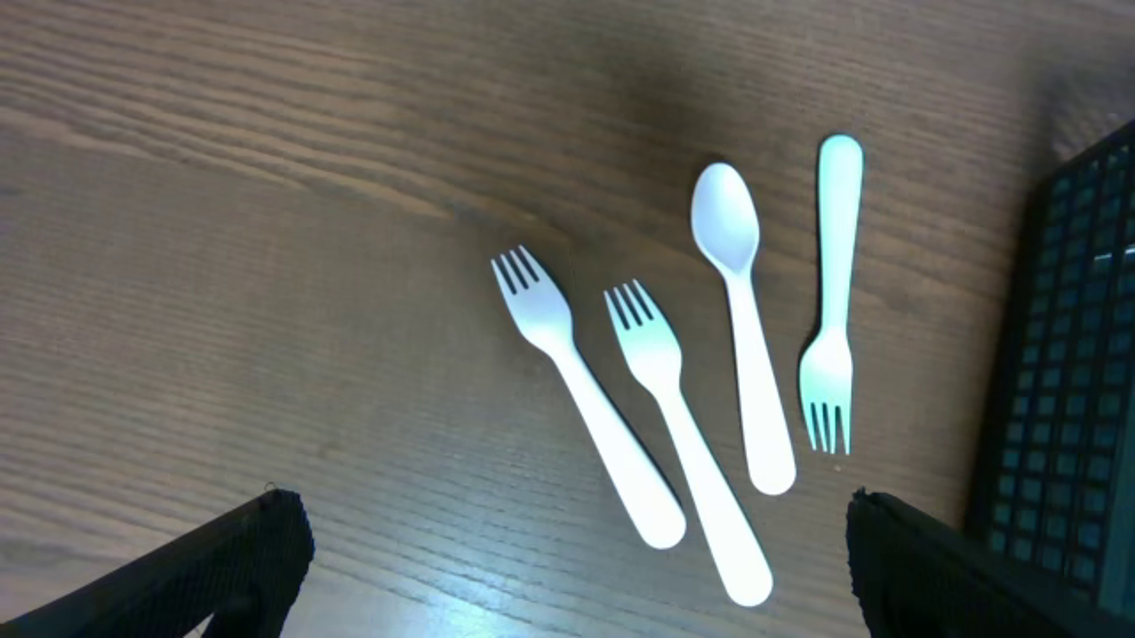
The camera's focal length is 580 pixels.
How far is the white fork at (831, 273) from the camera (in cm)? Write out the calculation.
Physical size ~ 15.9 cm
Edge pixels: (823, 448), (838, 135)
Apparent size = sqrt((838 - 823)**2 + (448 - 135)**2) = 313 px
Depth = focal length * physical size / apparent size = 580 * 15.9 / 313 = 29.5 cm
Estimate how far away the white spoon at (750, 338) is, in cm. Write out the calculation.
Physical size ~ 16.2 cm
Edge pixels: (712, 166), (784, 491)
Apparent size = sqrt((784 - 712)**2 + (491 - 166)**2) = 333 px
Depth = focal length * physical size / apparent size = 580 * 16.2 / 333 = 28.2 cm
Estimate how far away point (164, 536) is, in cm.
26.5
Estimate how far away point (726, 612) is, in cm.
26.5
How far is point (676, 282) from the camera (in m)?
0.287
